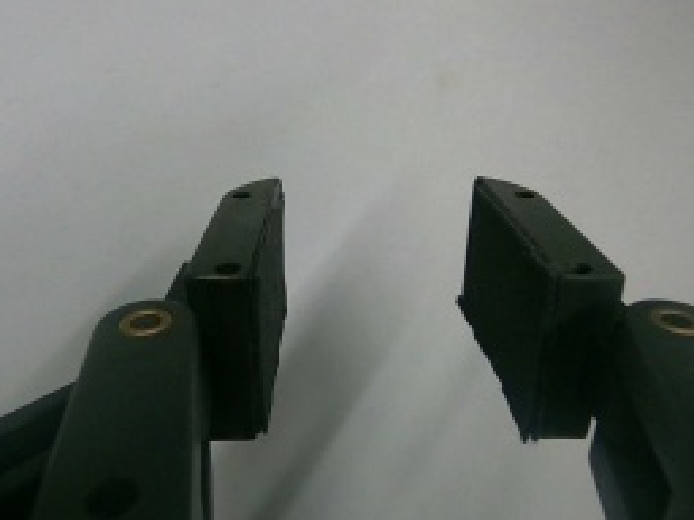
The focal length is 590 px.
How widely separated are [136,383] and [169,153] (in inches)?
3.24

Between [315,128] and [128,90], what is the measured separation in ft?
0.151

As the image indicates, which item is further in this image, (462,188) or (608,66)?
(608,66)

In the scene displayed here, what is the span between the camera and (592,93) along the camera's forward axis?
0.182 m

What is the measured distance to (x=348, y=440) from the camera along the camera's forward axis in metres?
0.119

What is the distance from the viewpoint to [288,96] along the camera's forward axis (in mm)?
152

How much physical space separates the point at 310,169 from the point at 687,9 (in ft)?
0.543

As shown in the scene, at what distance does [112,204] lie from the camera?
127mm

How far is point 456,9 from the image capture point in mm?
182

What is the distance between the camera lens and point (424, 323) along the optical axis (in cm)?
13.4

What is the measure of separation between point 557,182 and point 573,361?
0.094 meters

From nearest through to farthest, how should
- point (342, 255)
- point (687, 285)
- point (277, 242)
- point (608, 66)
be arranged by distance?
point (277, 242), point (342, 255), point (687, 285), point (608, 66)

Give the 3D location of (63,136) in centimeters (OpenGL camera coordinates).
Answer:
(-6.4, 2.8, -13.1)

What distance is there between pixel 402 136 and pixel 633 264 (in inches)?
2.76

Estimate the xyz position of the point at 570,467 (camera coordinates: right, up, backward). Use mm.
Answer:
(49, -45, -129)

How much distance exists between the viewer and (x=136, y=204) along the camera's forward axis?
128 millimetres

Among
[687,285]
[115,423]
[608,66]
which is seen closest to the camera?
[115,423]

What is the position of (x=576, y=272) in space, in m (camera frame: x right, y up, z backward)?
(0.030, -0.002, -0.079)

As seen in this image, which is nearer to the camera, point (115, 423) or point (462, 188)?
point (115, 423)

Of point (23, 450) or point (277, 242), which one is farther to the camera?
point (277, 242)

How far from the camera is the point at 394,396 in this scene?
125mm

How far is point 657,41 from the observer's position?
0.201m
